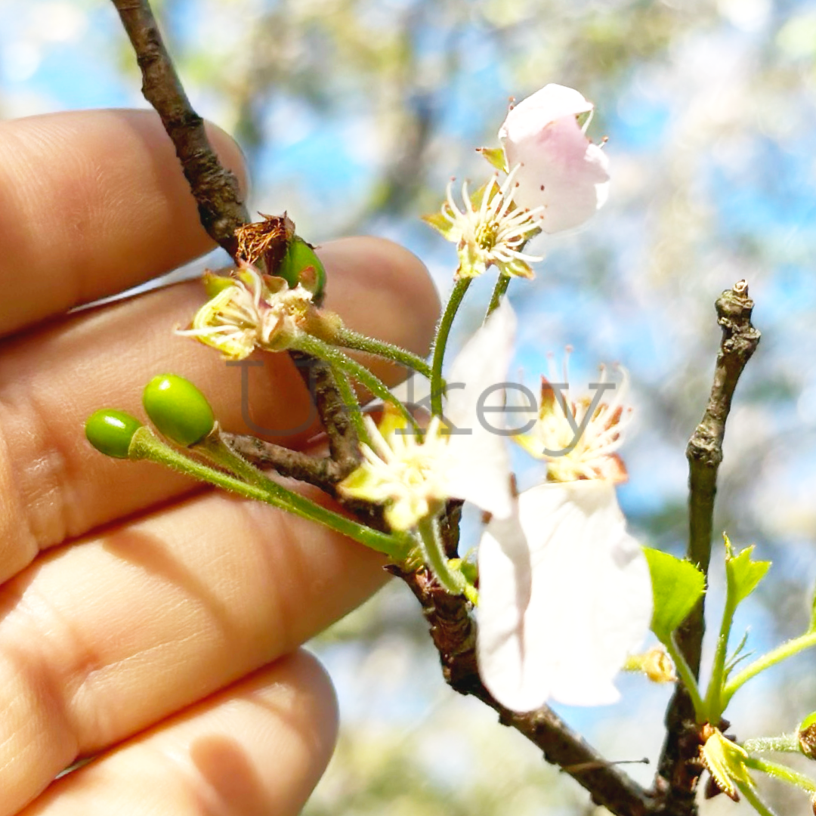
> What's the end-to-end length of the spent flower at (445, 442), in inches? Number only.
0.8
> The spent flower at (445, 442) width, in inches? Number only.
0.5
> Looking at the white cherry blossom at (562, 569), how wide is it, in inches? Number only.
0.6
